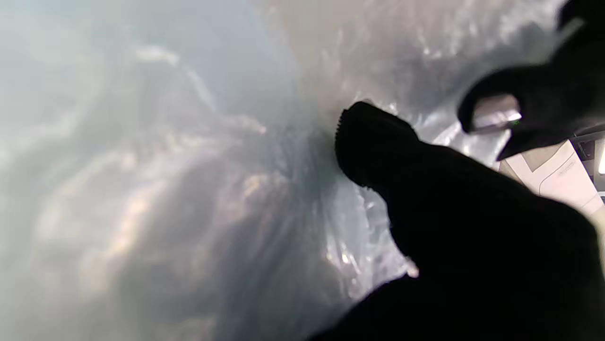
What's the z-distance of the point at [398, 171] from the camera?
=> 2.8 in
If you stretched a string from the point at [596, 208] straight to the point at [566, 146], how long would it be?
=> 9.0 in
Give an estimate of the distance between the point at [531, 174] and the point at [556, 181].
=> 4.3 in
